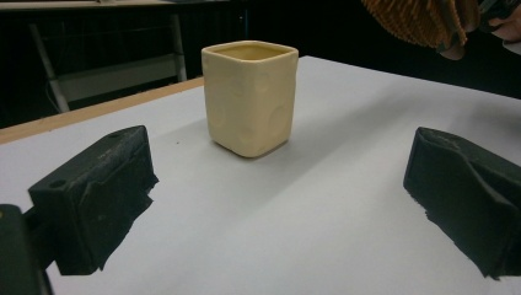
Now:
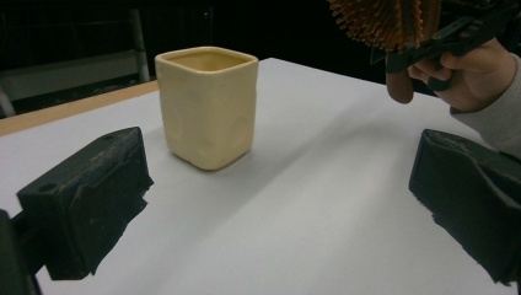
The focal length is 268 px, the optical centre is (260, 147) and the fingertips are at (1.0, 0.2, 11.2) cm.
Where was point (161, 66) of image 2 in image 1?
[207, 58]
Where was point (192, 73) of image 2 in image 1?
[236, 62]
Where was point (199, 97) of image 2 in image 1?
[242, 86]
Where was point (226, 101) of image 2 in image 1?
[267, 90]
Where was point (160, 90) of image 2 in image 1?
[205, 81]
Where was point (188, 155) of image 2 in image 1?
[229, 143]
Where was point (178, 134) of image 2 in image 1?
[220, 123]
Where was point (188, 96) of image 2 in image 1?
[232, 85]
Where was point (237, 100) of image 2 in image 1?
[277, 89]
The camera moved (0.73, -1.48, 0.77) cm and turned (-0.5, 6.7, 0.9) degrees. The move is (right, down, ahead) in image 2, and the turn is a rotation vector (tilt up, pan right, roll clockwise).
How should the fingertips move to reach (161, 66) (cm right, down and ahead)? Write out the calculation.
In image 1: (207, 58)
Lens distortion: small, but the shift is too small to rely on once the turn is undone
Depth by eye ≈ 25.0 cm
Right of the camera = (x - centre x) · depth / focal length = (161 - 260) · 25.0 / 268 = -9.2 cm
Down from the camera = (y - centre y) · depth / focal length = (66 - 147) · 25.0 / 268 = -7.6 cm
From the fingertips = (right, down, depth) - fingertips = (-9.2, -7.6, 25.0) - (1.0, 0.2, 11.2) = (-10.2, -7.8, 13.8) cm
Between the fingers? no
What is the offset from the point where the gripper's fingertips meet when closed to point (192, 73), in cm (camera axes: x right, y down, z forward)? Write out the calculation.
In image 1: (236, 62)
Lens distortion: small
With the camera's turn undone = (236, 62) rotated by (0.5, -6.7, -0.9) degrees = (202, 59)
Disparity in y = 59 - 73 = -14 px
Pixels from centre = 59 - 147 = -88 px
Depth = (focal length · move down - pixels from centre · move ahead) / disparity = (268 · (-1.48) - (-88) · 0.77) / (-14) = (-396.64 - (-67.76)) / (-14) = -328.88 / (-14) = 23.5 cm
Right of the camera = (x - centre x) · depth / focal length = (192 - 260) · 23.5 / 268 = -6.0 cm
Down from the camera = (y - centre y) · depth / focal length = (73 - 147) · 23.5 / 268 = -6.5 cm
From the fingertips = (right, down, depth) - fingertips = (-6.0, -6.5, 23.5) - (1.0, 0.2, 11.2) = (-7.0, -6.7, 12.3) cm
Between the fingers? no
